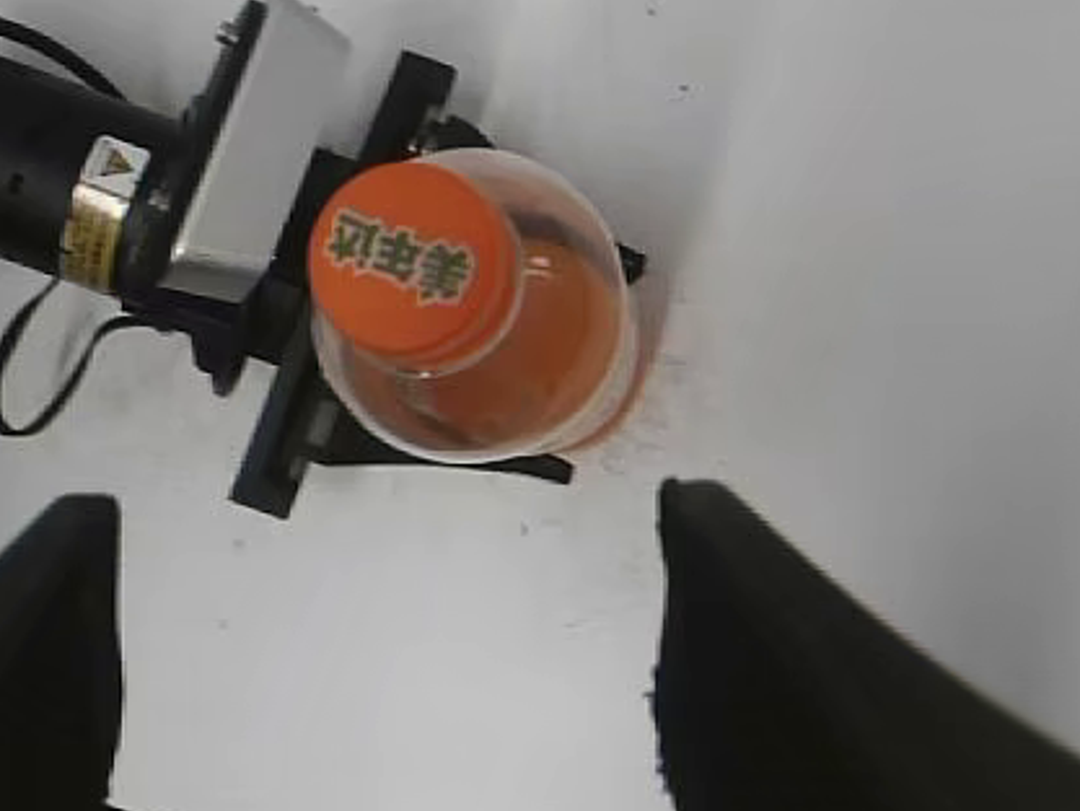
### Please work out how wide the orange cap is. (Unit: millimetres) Roughly is fine. Reply in plain English.
I'd say 31 millimeters.

